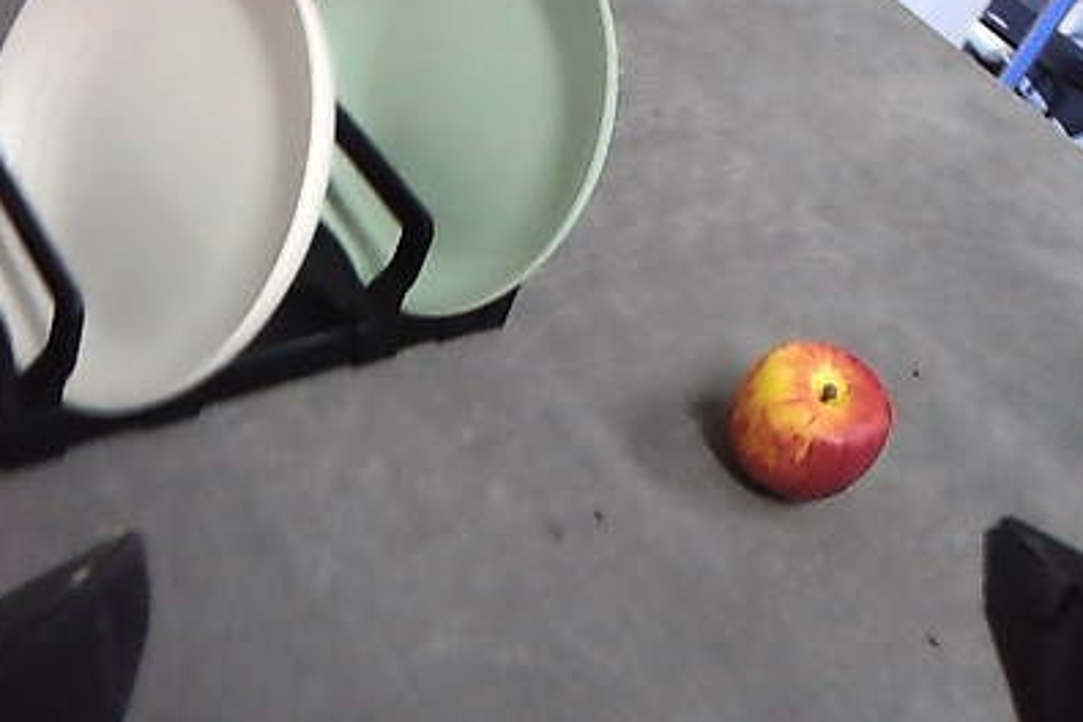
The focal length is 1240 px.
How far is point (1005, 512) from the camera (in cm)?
65.5
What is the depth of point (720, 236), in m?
0.751
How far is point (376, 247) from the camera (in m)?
0.601
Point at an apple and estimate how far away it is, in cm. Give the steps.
Pixel: (810, 417)
Opposite edges: (772, 494), (844, 350)
Size in the image = √((844 - 772)² + (494 - 350)²) = 161 px
Physical size ≈ 7.7 cm
Depth = focal length × physical size / size in the image = 1240 × 7.7 / 161 = 59.3 cm
